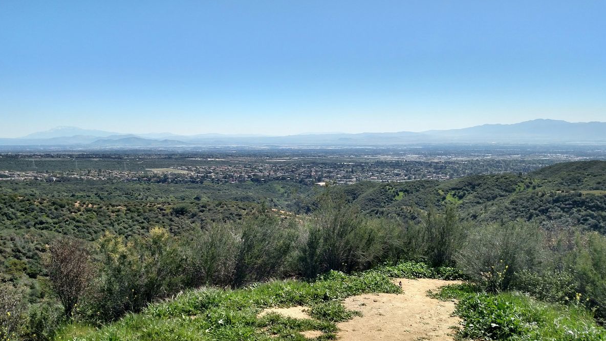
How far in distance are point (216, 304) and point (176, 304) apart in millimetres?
748

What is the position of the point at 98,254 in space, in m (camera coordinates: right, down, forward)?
(-5.60, 2.31, 8.91)

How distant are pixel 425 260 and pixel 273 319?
8209 millimetres

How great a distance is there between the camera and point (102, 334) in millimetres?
5164

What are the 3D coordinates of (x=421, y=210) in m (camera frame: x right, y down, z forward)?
(5.27, 1.80, 14.67)

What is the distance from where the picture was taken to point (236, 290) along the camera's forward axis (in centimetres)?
807

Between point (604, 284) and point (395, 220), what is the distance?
8329 millimetres

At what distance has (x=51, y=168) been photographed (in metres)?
73.9

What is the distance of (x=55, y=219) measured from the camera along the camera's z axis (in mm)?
24089

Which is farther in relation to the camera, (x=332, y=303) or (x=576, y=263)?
(x=576, y=263)

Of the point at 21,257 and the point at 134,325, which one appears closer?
the point at 134,325

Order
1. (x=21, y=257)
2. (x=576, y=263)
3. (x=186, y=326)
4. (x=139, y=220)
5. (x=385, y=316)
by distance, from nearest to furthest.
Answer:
1. (x=186, y=326)
2. (x=385, y=316)
3. (x=576, y=263)
4. (x=21, y=257)
5. (x=139, y=220)

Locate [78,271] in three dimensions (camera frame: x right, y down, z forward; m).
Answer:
(-5.65, 2.55, 8.16)

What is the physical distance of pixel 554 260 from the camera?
30.9 feet

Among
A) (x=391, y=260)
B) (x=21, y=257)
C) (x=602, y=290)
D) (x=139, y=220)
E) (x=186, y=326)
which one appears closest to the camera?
(x=186, y=326)

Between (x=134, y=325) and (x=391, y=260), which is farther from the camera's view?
(x=391, y=260)

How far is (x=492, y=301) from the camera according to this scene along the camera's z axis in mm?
6129

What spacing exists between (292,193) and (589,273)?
352 inches

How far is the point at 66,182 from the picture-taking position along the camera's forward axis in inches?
2082

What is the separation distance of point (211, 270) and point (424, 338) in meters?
5.70

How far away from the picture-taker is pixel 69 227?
22.3 metres

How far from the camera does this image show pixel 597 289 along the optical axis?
770 centimetres

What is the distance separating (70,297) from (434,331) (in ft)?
27.6
